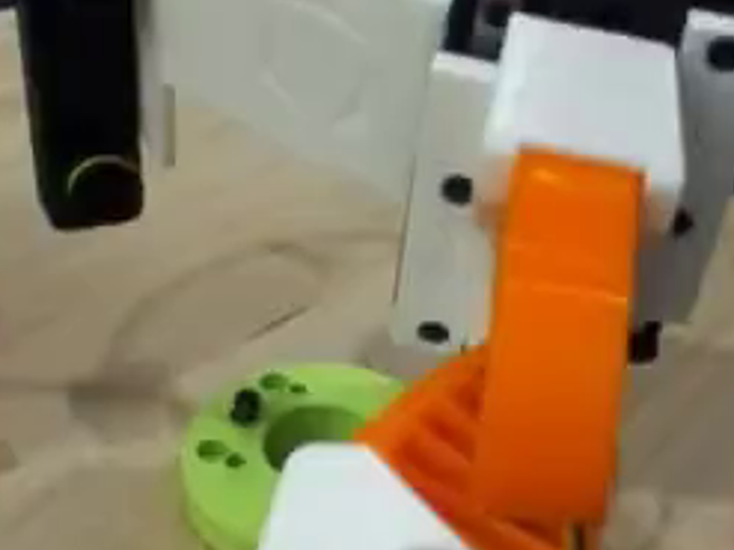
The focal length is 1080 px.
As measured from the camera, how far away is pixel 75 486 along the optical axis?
0.370 meters

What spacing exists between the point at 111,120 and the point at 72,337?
6.35 inches

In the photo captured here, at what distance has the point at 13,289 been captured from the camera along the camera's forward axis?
1.480ft

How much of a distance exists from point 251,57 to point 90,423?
0.177m

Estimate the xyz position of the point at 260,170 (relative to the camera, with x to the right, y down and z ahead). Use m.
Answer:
(-0.048, -0.049, 0.538)

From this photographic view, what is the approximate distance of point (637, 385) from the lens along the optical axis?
0.427 m

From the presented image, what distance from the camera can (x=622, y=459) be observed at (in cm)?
39.2

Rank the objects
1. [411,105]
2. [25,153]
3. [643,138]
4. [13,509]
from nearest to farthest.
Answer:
[643,138], [411,105], [13,509], [25,153]

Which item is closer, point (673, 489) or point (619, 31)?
point (619, 31)

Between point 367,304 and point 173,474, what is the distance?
0.116 metres

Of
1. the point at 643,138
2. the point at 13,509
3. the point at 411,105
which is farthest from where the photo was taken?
the point at 13,509

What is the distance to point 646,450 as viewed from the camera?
1.297ft

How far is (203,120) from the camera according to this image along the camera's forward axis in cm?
57.4

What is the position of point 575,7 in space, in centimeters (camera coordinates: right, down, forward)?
(4.1, -5.2, 20.9)

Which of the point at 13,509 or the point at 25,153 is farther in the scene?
the point at 25,153

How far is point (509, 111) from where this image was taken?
164 mm

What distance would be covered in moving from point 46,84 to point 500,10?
0.119m

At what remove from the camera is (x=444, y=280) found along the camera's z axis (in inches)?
9.01

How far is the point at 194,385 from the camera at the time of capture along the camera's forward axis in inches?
16.25

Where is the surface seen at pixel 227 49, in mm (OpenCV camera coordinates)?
(-31, -53, 268)

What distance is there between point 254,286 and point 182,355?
0.050m

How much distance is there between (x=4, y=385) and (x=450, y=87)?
25.5 centimetres
